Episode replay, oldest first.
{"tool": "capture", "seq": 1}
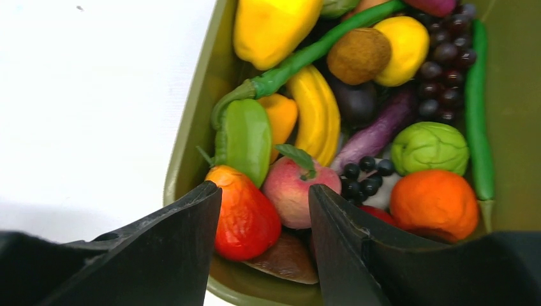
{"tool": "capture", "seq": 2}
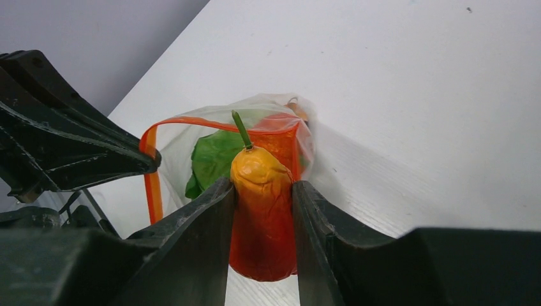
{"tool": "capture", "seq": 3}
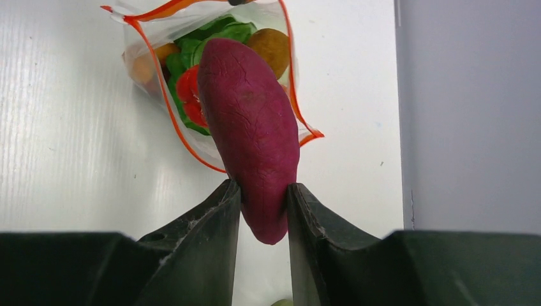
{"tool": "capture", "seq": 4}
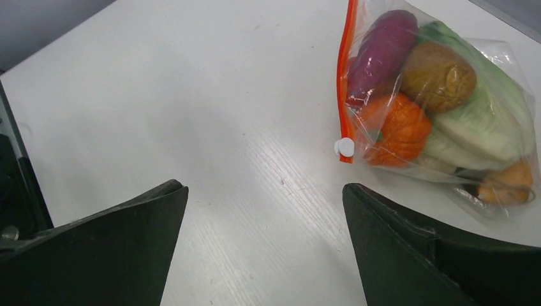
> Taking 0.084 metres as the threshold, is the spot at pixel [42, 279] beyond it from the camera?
no
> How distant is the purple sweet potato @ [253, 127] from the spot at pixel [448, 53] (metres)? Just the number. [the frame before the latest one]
0.654
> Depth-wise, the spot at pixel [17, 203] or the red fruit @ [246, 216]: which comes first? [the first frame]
red fruit @ [246, 216]
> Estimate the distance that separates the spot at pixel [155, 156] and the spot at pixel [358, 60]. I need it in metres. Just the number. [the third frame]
0.451
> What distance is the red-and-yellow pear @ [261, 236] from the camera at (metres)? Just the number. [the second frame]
0.138
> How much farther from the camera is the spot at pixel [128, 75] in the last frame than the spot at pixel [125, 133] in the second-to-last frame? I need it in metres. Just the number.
0.133
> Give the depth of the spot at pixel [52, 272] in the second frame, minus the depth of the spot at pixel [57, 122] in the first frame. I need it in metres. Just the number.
-0.335
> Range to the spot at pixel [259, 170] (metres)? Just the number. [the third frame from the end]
0.136
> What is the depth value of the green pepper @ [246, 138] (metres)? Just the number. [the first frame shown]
0.237
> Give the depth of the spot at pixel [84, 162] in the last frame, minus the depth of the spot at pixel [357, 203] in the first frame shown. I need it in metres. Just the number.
0.129
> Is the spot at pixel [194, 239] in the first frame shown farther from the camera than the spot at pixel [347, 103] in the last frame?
no
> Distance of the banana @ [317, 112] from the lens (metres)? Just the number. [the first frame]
0.283
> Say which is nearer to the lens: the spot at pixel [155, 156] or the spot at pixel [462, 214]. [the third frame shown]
spot at pixel [155, 156]
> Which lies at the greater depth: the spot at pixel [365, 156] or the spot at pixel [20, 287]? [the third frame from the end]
spot at pixel [365, 156]
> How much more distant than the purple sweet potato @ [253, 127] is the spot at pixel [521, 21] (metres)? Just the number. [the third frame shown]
0.363
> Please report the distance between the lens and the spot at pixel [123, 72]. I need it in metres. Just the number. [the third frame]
0.343
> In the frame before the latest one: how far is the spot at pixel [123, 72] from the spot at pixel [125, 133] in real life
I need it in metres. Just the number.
0.077
